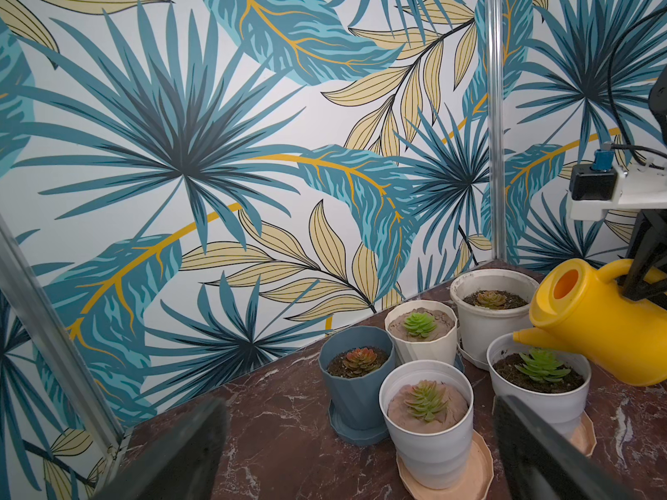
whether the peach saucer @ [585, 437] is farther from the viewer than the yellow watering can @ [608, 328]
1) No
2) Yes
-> 2)
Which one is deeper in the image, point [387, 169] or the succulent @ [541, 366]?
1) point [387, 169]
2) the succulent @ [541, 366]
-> 1)
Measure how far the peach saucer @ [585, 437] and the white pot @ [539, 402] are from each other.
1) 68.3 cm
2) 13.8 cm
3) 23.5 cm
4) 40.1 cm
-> 2)
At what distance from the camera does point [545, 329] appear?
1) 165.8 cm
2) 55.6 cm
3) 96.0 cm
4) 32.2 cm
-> 4)
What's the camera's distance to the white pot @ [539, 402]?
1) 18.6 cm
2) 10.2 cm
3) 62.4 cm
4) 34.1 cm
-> 4)
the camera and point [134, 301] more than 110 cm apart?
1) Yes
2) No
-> 2)
